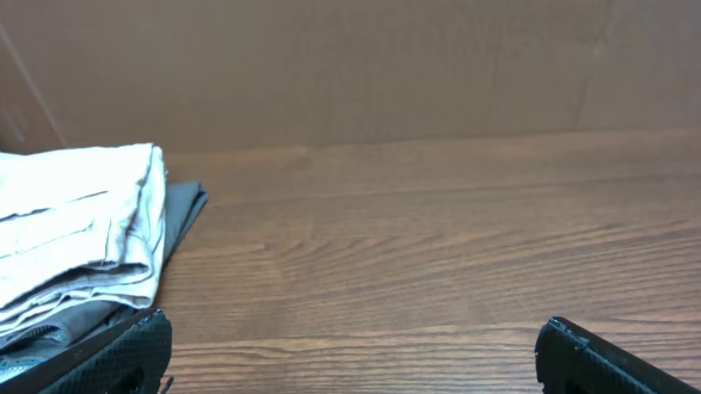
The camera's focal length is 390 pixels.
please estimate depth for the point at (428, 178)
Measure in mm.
500 millimetres
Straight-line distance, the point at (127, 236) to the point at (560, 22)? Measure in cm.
58.4 centimetres
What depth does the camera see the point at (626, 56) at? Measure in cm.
54.9 centimetres
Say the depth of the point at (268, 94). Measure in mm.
566 millimetres
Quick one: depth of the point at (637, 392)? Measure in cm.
6.3 centimetres
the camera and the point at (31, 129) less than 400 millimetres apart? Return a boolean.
false
